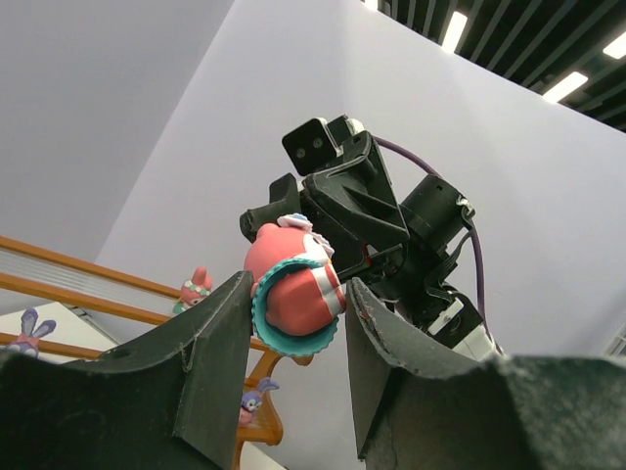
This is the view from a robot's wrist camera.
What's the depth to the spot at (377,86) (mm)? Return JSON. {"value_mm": 806}
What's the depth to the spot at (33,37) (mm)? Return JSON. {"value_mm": 546}
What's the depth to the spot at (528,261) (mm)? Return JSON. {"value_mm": 761}
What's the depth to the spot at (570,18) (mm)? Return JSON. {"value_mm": 2120}
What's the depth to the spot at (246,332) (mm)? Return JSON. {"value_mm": 98}
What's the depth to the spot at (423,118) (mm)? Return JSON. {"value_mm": 791}
